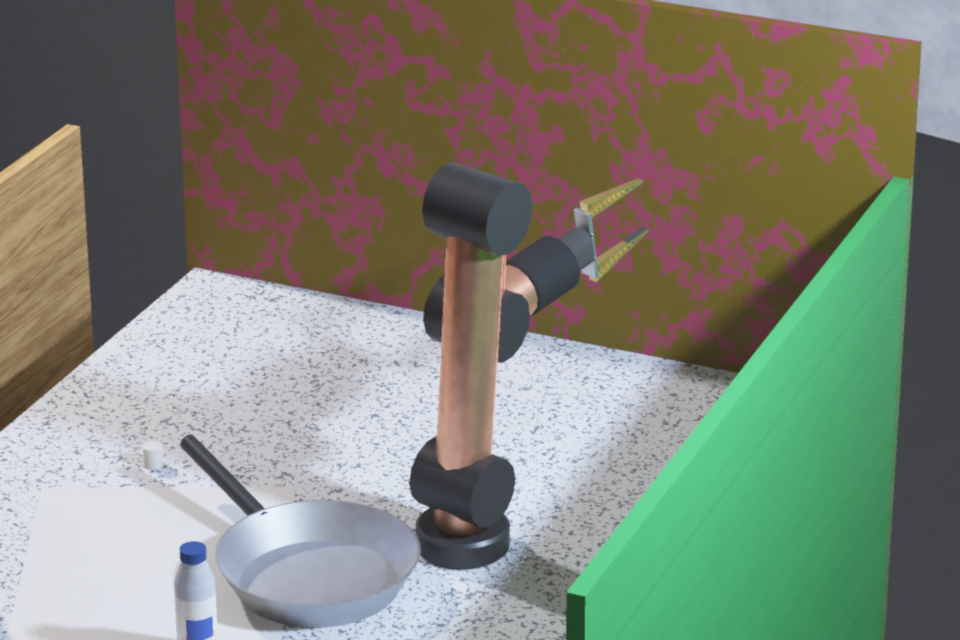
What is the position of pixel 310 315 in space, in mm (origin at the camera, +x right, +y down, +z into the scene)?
(-231, -6, 4460)

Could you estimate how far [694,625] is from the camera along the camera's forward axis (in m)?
3.565

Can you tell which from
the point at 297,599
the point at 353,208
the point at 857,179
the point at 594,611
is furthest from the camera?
the point at 353,208

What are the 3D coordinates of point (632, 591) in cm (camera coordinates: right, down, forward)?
(15.6, 27.7, 333.7)

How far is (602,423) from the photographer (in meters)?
4.182

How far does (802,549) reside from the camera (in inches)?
154.71

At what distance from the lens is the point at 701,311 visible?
428.9 centimetres

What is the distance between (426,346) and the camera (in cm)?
437.6

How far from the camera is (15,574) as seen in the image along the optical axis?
3.852 m

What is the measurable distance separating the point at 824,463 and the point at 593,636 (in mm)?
783

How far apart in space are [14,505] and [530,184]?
0.818 metres

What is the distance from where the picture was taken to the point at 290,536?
3.905 meters

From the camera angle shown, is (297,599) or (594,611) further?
(297,599)

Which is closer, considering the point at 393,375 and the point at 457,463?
the point at 457,463

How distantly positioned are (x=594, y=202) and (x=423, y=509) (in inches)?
16.92

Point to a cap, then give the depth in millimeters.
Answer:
[152, 455], 4066 millimeters

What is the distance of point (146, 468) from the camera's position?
13.378 feet

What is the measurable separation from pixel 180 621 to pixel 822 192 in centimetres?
103.8
